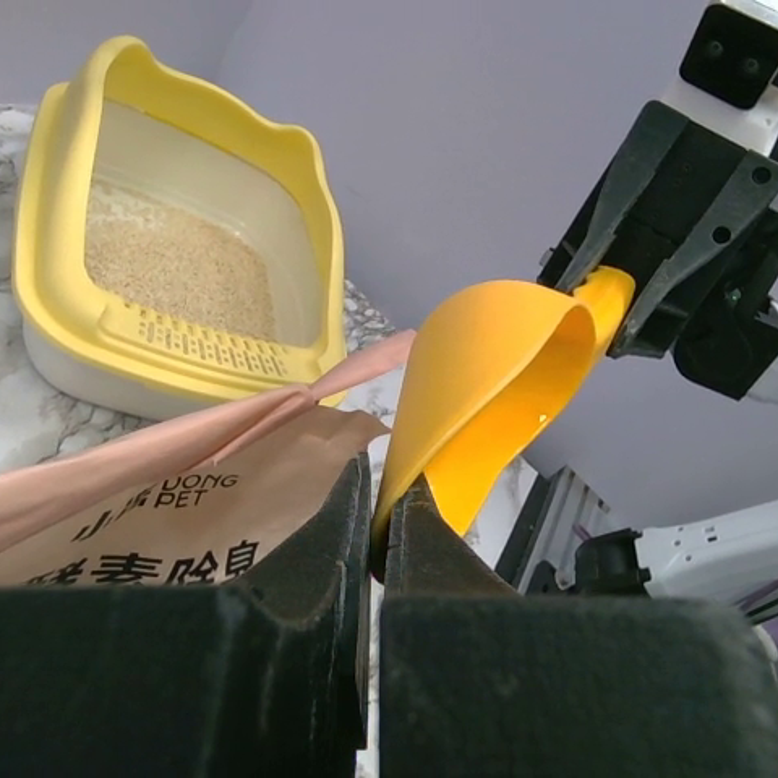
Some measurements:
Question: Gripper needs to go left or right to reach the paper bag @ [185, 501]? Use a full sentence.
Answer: With respect to the fingers, the paper bag @ [185, 501] is located on the left.

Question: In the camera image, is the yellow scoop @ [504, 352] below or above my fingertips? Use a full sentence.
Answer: In the camera image, the yellow scoop @ [504, 352] is above the fingertips.

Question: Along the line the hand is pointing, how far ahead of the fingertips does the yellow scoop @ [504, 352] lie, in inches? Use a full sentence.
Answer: Only counting the approach direction, the yellow scoop @ [504, 352] is forward of the fingertip plane by 0.8 in.

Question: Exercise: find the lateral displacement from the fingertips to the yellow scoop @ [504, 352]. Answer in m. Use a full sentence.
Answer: The left/right gap between the gripper fingers and the yellow scoop @ [504, 352] measures 0.027 m to the right.

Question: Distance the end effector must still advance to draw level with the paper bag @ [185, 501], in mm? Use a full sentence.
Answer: The approach-axis offset between the TCP and the paper bag @ [185, 501] is 34 mm.

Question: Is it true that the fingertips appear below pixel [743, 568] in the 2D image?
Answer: No.

